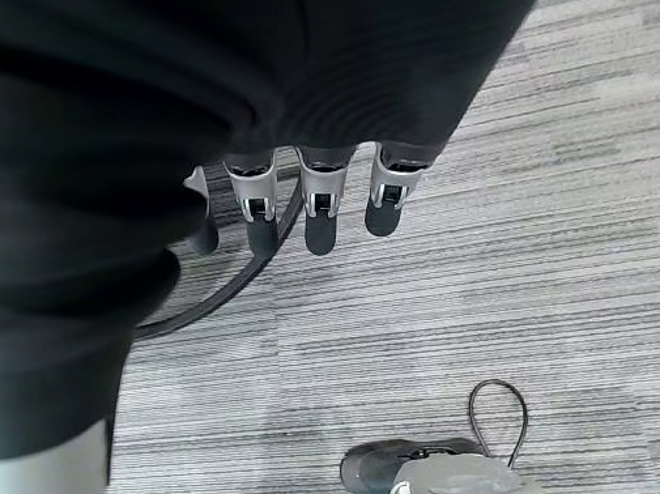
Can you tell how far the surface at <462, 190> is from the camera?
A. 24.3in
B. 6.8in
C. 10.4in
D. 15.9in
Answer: A. 24.3in
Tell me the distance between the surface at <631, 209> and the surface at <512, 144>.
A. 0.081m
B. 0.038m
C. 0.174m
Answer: C. 0.174m
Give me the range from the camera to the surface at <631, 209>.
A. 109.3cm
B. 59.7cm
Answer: B. 59.7cm
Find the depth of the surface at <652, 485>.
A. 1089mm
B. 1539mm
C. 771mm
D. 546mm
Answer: D. 546mm
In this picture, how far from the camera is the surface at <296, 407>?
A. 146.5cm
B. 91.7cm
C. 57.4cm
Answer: C. 57.4cm
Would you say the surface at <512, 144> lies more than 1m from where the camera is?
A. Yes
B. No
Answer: B. No
